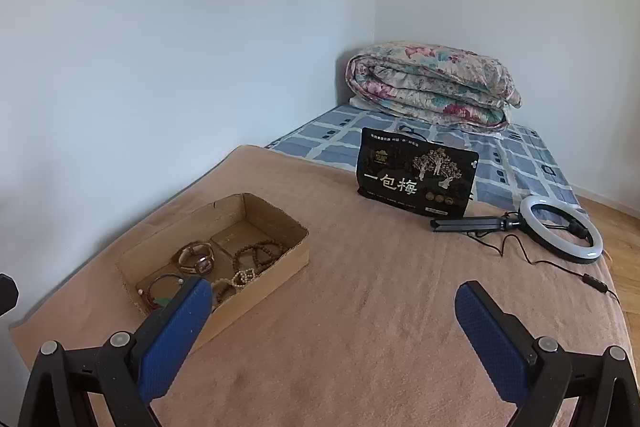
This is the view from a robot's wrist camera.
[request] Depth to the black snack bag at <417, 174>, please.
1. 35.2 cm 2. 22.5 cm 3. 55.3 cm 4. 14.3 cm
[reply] 3.
